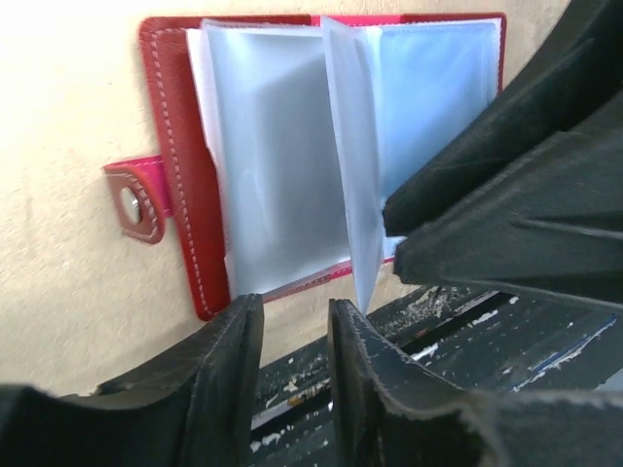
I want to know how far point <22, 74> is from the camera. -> Looking through the camera, point <22, 74> is about 0.120 m away.
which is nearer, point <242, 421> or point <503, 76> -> Comparing point <242, 421> and point <503, 76>, the smaller distance from the camera belongs to point <242, 421>.
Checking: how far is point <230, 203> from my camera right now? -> The depth at point <230, 203> is 0.145 m.
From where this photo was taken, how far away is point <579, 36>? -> Point <579, 36> lies at roughly 0.123 m from the camera.
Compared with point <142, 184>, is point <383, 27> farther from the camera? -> Yes
